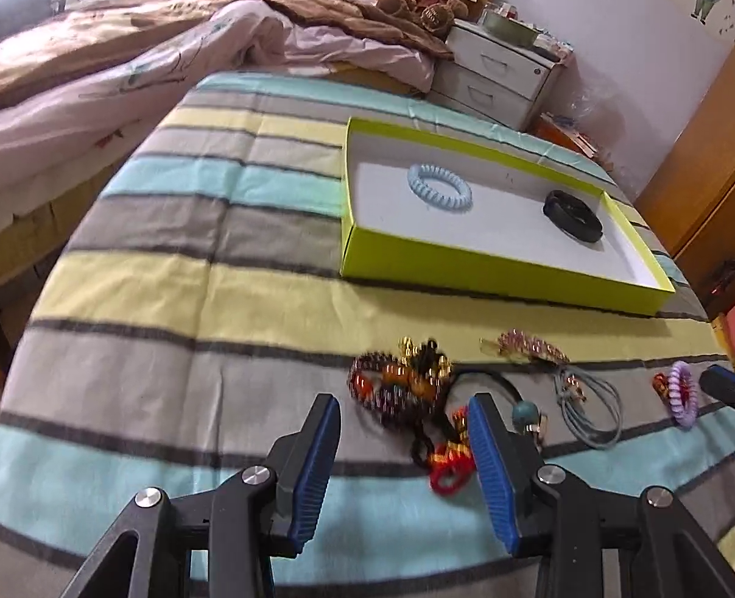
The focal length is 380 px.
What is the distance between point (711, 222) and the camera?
26.24 inches

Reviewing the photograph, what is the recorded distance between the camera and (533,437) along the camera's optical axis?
6.26 inches

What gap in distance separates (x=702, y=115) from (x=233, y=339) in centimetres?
175.4

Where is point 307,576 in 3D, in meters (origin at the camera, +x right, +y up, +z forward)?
(-0.024, -0.097, 0.105)

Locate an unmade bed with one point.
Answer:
(77, 81)

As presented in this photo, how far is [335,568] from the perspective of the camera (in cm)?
10.9

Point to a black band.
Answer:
[573,215]

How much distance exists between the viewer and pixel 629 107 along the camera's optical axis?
46.81 inches

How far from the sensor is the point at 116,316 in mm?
148

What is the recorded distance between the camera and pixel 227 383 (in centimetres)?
14.9

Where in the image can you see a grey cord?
(591, 404)

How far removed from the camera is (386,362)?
0.168 m

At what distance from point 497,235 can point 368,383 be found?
0.168 meters

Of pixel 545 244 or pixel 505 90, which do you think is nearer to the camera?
pixel 545 244

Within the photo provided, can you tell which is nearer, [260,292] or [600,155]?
[260,292]

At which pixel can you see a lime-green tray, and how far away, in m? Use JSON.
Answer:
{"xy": [472, 270], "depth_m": 0.203}

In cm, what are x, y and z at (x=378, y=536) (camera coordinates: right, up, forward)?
(0.2, -8.9, 12.1)

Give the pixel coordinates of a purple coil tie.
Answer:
[682,395]

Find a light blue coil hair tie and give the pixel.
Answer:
(440, 186)

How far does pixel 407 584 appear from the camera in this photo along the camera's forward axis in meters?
0.110

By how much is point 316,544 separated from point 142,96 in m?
0.634

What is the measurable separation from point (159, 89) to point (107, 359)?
55.1 centimetres

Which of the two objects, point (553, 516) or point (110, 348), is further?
point (110, 348)
